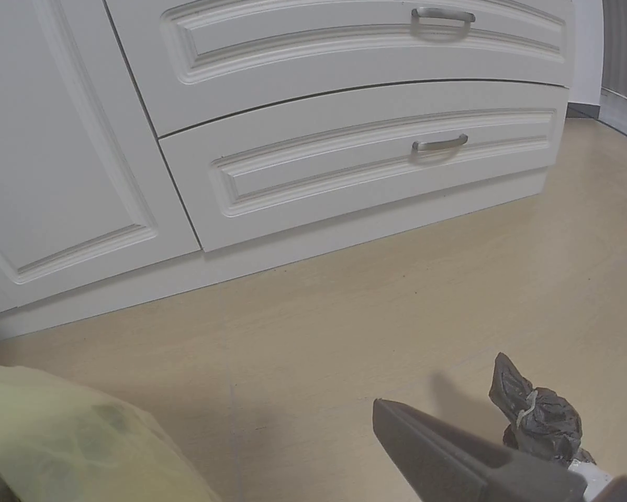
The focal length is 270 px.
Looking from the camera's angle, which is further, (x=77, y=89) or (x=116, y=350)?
(x=116, y=350)

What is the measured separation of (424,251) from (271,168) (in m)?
0.302

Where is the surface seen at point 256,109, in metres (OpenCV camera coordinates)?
(-0.061, -0.170, 0.302)

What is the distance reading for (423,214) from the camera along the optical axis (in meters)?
0.512

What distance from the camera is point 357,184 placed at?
41.2 cm

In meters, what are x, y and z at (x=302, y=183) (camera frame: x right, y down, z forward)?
(-0.013, -0.096, 0.385)

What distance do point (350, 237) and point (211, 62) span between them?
343mm

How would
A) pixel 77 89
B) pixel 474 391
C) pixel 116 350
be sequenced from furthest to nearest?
pixel 116 350, pixel 474 391, pixel 77 89

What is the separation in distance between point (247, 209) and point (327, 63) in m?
0.218

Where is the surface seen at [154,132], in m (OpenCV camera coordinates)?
(-0.182, -0.148, 0.274)

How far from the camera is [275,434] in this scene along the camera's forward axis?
26.1 cm

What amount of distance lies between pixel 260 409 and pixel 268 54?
40.7 cm

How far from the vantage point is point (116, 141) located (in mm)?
258

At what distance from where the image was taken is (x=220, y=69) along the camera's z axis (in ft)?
0.851

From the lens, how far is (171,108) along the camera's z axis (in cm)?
26.3

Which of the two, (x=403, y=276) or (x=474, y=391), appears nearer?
(x=474, y=391)

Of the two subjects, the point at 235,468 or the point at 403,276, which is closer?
the point at 235,468

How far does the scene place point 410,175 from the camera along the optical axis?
1.422ft

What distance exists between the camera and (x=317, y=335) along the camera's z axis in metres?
0.365

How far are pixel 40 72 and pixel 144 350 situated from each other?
41.1 cm

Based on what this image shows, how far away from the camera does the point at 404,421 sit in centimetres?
7.8

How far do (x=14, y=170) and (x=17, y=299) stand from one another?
10.61 inches

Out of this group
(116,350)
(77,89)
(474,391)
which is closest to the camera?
(77,89)
